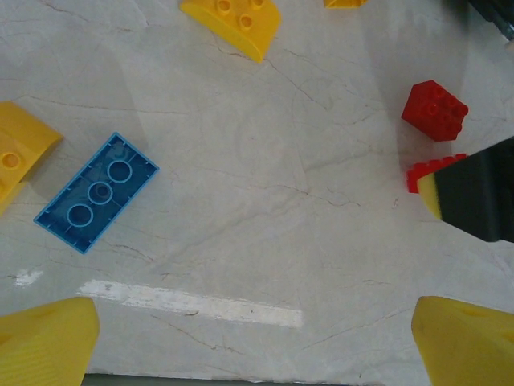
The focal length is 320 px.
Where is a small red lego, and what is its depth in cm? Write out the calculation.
Pixel: (435, 109)
Opposite edges: (409, 93), (461, 129)
Size in the image = √((461 - 409)² + (129 - 93)²) = 63 px
Actual size ≈ 5.2 cm
Distance from the camera = focal length × actual size / size in the image = 320 × 5.2 / 63 = 26.4 cm
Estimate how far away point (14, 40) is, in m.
0.17
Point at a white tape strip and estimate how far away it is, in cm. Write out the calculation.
Pixel: (193, 301)
Opposite edges: (79, 288), (302, 319)
Size in the image = √((302 - 79)² + (319 - 288)²) = 225 px
Actual size ≈ 16.4 cm
Distance from the camera = focal length × actual size / size in the image = 320 × 16.4 / 225 = 23.3 cm
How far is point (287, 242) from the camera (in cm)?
24.3
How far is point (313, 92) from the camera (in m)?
0.24
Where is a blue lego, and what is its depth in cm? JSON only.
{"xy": [97, 192], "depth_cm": 17.6}
